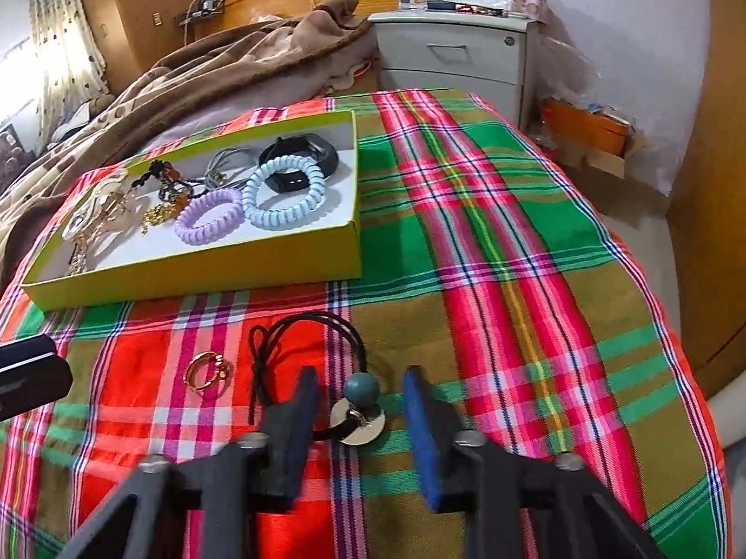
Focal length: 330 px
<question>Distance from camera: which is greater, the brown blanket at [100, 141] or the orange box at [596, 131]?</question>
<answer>the orange box</answer>
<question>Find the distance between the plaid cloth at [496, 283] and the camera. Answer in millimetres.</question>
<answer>approximately 148 mm</answer>
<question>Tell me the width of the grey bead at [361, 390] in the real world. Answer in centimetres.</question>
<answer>approximately 1.3 cm</answer>
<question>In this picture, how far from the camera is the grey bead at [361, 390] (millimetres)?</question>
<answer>approximately 114 mm</answer>
